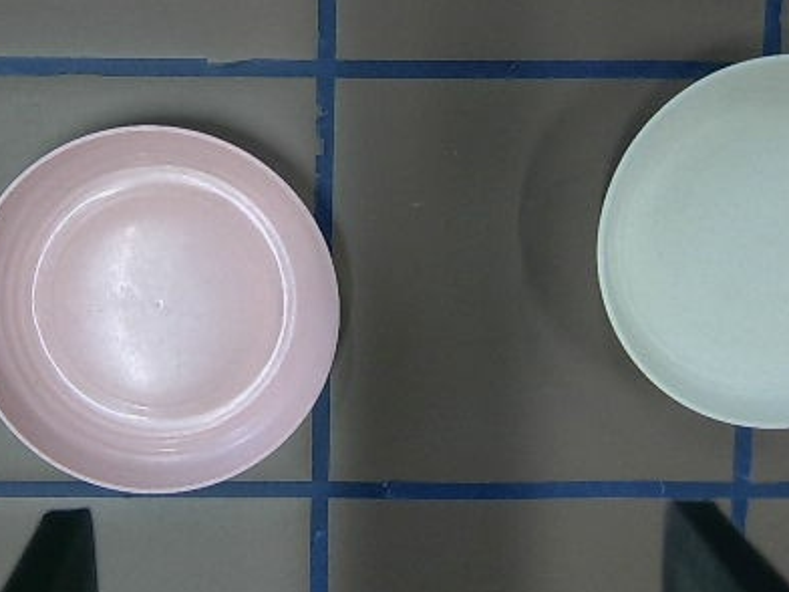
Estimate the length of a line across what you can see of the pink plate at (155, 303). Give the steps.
Physical size ≈ 20.3 cm
Opposite edges: (150, 127), (150, 492)
Size in the image = 492 - 127 = 365 px
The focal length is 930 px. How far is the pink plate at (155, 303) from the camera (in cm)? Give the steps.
Distance = focal length · physical size / size in the image = 930 · 20.3 / 365 = 51.7 cm
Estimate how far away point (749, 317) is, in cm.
52.2
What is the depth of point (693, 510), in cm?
14.1
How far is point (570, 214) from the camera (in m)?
0.522
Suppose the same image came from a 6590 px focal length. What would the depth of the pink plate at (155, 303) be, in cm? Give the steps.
Distance = focal length · physical size / size in the image = 6590 · 20.3 / 365 = 366.5 cm
